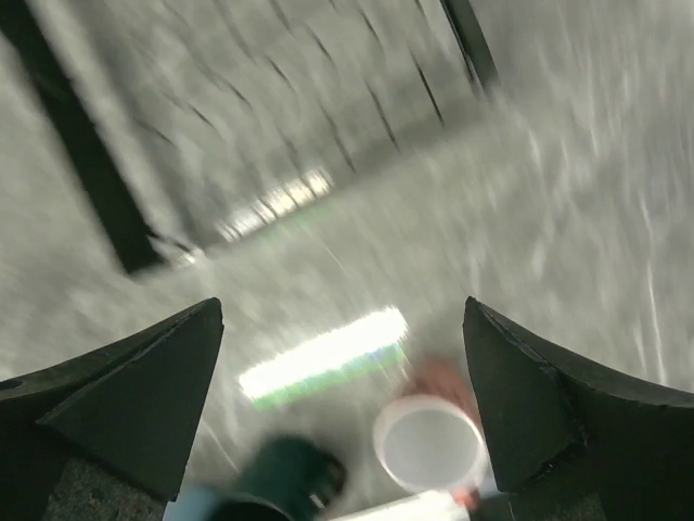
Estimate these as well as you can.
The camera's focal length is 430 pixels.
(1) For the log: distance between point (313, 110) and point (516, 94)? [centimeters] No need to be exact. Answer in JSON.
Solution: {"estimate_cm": 15}
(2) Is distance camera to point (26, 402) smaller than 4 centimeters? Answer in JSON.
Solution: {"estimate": false}
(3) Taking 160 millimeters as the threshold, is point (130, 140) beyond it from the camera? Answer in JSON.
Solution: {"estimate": true}
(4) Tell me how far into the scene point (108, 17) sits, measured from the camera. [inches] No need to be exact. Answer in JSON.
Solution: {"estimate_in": 14}
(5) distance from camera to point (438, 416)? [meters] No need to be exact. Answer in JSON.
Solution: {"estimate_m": 0.27}
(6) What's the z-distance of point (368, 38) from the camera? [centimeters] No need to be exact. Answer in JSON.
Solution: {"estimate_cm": 31}
